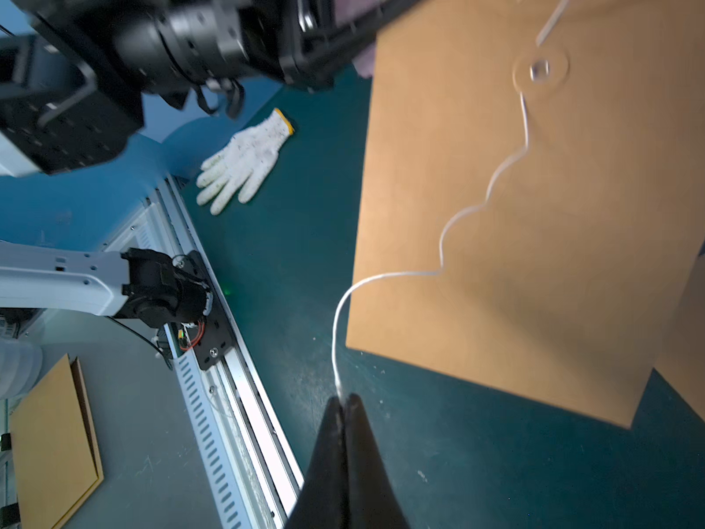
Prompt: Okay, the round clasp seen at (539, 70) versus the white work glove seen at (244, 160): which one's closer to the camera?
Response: round clasp

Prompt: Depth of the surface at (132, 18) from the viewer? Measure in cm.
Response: 16.2

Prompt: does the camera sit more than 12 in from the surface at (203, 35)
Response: No.

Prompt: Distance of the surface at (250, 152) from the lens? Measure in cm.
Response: 56.7

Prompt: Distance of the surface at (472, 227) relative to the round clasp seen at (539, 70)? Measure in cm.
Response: 7.6

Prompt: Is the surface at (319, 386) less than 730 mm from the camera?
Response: Yes.

